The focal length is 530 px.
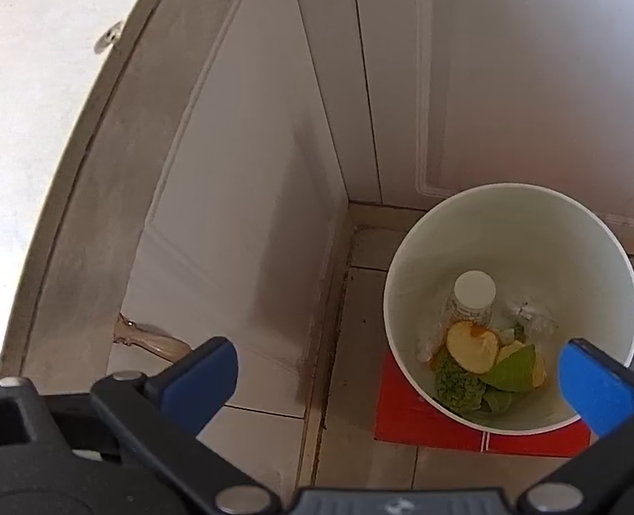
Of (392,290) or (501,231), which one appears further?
(501,231)

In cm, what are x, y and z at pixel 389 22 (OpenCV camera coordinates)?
(6.7, -23.3, 48.7)

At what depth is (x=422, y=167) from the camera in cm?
76.1

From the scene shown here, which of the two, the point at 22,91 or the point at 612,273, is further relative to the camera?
the point at 612,273

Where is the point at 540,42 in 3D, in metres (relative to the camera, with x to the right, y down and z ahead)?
(0.213, -0.209, 0.452)

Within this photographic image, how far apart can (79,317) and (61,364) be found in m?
0.017

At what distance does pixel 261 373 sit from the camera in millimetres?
574

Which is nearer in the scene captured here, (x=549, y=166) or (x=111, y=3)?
(x=111, y=3)

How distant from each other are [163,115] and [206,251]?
0.213 meters

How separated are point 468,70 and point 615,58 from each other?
6.22 inches

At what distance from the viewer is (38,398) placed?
0.091 m

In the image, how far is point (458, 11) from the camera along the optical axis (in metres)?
0.447

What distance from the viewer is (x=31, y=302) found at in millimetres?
136

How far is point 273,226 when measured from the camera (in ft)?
1.805

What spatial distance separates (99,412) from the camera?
0.092m

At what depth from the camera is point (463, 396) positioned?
654 mm

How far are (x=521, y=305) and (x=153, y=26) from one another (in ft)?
2.013

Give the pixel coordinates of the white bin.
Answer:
[512,310]
